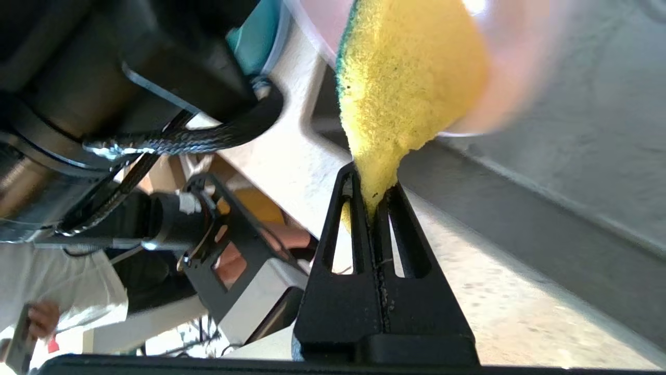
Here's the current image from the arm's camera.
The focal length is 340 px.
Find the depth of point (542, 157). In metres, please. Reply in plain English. From where the picture was taken, point (542, 157) is about 0.401m away.
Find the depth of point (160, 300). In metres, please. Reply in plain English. From where the picture was taken, point (160, 300) is about 1.193m away.
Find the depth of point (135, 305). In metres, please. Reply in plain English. From where the picture was taken, point (135, 305) is about 1.134m away.
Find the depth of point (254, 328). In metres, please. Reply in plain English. From where the picture was taken, point (254, 328) is about 0.456m away.
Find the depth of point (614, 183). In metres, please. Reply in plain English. From where the picture was taken, point (614, 183) is about 0.356m away.
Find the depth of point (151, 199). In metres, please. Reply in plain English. From where the picture was taken, point (151, 199) is about 0.464m away.
